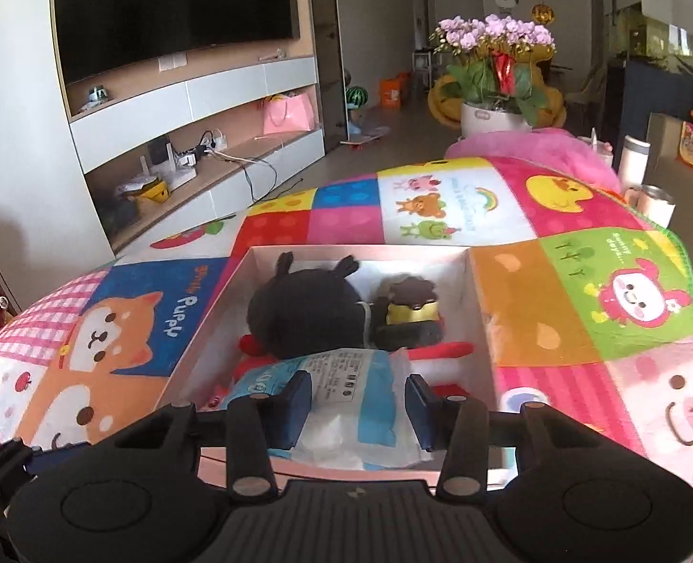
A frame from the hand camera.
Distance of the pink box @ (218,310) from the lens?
26.0 centimeters
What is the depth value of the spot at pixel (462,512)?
4.7 centimeters
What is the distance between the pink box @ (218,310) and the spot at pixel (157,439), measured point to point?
19.5 centimeters
